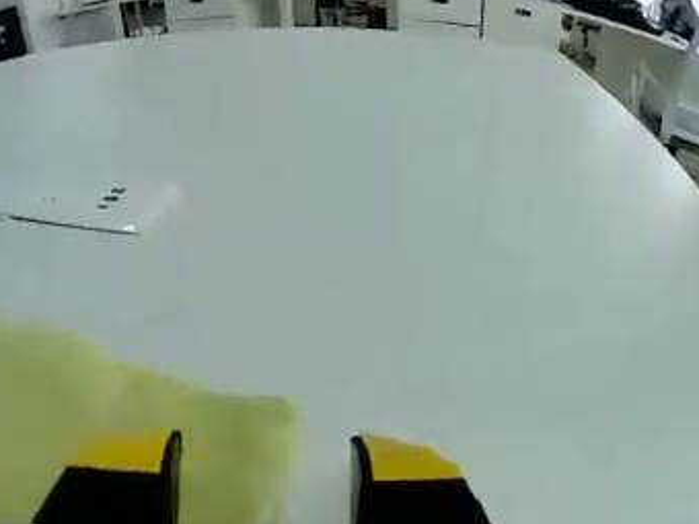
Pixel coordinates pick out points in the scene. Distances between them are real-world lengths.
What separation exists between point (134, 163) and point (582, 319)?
1.044ft

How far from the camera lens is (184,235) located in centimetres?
23.3

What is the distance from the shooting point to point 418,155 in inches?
12.45

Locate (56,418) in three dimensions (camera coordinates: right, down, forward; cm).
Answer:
(-11.0, 6.4, 13.3)

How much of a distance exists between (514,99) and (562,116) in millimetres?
57

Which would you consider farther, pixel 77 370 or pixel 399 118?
pixel 399 118

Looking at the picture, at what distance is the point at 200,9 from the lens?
5.866 ft

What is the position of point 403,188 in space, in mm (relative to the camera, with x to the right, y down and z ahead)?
(36, -47, 278)

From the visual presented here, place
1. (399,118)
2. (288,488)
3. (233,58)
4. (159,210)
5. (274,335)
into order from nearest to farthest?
(288,488) < (274,335) < (159,210) < (399,118) < (233,58)

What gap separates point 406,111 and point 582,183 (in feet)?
0.57

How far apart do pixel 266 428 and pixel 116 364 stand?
7.0cm

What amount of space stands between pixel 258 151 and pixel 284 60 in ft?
0.89

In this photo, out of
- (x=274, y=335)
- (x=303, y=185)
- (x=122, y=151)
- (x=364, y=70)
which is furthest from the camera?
(x=364, y=70)

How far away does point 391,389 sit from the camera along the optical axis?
16.6 centimetres

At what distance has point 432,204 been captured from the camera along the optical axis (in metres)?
0.27

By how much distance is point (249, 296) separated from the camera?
0.20 m

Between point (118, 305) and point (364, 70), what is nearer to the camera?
point (118, 305)

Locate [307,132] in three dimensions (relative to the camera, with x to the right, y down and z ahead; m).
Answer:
(-0.032, -0.105, 0.341)

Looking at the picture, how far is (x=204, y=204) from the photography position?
10.09 inches

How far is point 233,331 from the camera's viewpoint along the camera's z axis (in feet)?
0.60

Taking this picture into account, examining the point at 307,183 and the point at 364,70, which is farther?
the point at 364,70

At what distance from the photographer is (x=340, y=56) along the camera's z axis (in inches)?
21.03

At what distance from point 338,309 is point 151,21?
3.79 metres
